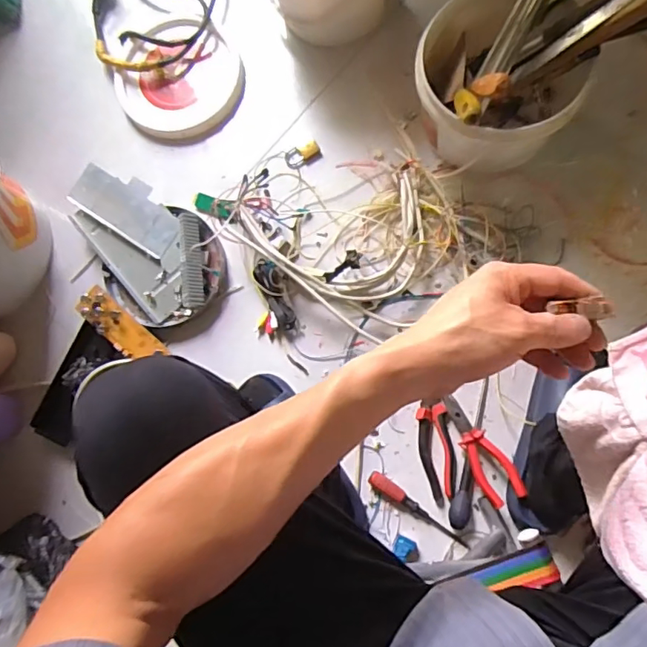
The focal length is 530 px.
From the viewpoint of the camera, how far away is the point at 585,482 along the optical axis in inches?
22.60

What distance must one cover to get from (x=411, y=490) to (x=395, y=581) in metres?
0.313

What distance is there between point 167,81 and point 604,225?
2.499 feet

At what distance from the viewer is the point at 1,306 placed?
2.841 feet

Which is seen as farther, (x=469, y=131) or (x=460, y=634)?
(x=469, y=131)

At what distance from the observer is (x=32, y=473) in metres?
0.961

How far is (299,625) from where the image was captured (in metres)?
0.438

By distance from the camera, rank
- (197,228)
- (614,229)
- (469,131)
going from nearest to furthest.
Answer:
(469,131) → (614,229) → (197,228)

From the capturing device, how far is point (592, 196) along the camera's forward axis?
2.645ft

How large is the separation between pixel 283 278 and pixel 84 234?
351mm

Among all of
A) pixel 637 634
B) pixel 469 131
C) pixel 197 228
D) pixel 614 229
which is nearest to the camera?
pixel 637 634

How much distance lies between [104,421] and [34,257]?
63.4 centimetres

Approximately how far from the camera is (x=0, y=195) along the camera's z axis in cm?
80.5

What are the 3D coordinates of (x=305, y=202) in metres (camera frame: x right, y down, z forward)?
(-0.030, -0.201, 0.877)

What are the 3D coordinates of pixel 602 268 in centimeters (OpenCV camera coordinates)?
(42.4, -8.3, 80.2)

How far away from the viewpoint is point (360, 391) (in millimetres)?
341

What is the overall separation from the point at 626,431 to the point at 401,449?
0.368m

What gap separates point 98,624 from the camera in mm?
270

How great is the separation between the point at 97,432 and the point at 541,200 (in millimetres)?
720

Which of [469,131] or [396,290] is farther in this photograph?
[396,290]

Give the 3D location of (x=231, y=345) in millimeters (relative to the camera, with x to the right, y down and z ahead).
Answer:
(-149, 36, 862)

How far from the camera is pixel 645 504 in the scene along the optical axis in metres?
0.408

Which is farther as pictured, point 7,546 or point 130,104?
point 130,104
